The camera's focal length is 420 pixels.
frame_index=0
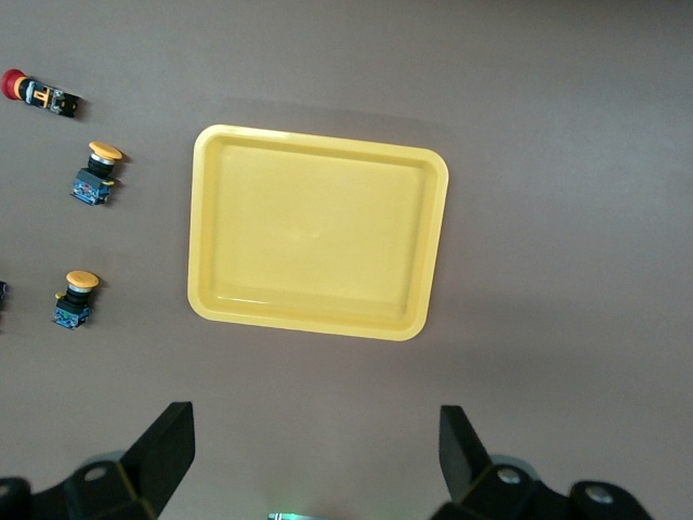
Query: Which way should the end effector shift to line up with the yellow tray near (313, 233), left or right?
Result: Left.
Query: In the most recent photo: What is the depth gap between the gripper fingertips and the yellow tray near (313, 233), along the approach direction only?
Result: 44 cm.
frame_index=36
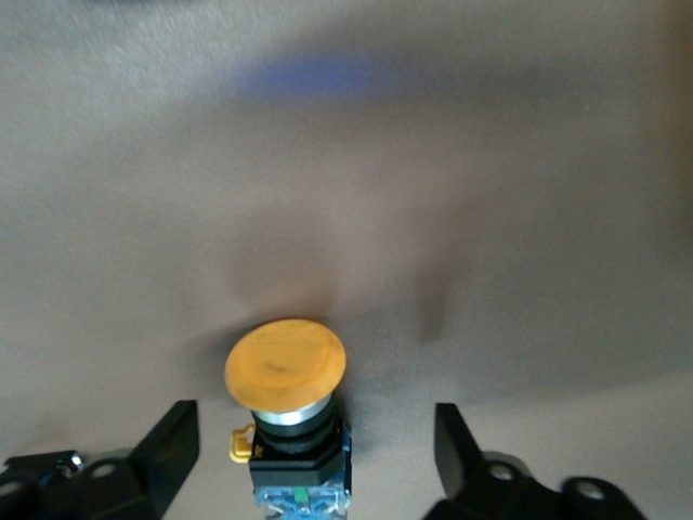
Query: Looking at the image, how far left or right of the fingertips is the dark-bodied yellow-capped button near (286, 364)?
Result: Left by 1 cm.
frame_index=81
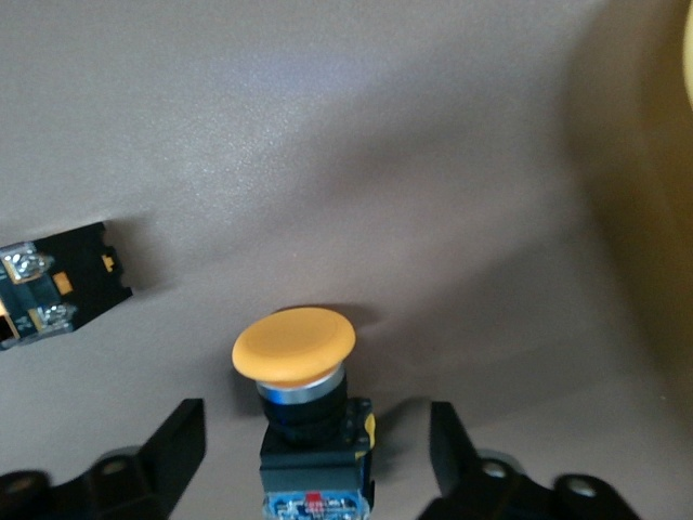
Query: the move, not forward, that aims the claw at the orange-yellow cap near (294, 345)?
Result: Left by 1 cm / up by 4 cm.
